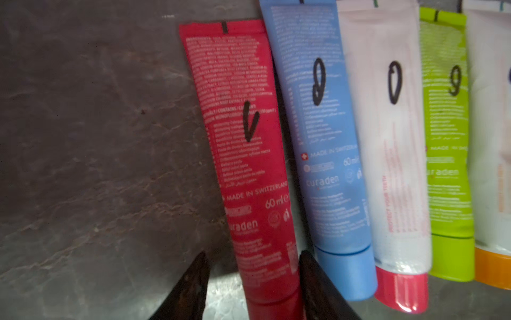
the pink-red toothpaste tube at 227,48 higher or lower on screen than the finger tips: higher
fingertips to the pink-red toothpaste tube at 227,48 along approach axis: 0.04 m
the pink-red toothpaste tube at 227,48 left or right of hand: left
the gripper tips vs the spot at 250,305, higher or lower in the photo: higher
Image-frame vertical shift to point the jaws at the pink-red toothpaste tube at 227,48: up
